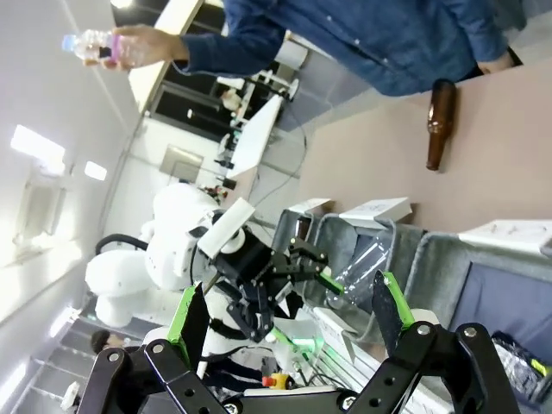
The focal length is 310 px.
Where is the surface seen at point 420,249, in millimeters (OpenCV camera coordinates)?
(205, 46, 395)

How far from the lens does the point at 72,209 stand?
3.52 m

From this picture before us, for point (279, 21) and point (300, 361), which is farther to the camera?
point (300, 361)

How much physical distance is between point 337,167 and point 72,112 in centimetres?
329.3

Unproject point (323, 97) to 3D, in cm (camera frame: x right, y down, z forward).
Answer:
(55.5, -122.3, 306.9)

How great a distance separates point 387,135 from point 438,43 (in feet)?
0.82

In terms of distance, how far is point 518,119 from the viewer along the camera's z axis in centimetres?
34.5

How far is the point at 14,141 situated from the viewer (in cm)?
192.0

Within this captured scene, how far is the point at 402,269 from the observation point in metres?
0.46

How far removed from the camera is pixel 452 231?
45.6 cm

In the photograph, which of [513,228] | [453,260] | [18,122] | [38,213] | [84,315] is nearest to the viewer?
[513,228]

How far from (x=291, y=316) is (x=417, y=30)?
84.7 centimetres

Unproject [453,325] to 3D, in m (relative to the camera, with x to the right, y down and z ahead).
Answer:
(0.275, 0.164, 0.398)

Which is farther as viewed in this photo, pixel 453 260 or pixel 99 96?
pixel 99 96

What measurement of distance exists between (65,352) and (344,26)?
4482 mm

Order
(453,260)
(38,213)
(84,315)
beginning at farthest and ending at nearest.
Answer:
(84,315) > (38,213) > (453,260)

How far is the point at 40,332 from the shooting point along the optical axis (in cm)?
294.6

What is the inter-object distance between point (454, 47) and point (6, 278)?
3.31m

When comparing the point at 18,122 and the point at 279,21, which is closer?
the point at 279,21

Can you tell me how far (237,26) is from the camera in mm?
548

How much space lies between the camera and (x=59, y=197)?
3065 millimetres

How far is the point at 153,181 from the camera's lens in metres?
5.15

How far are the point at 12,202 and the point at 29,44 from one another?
4.437 feet
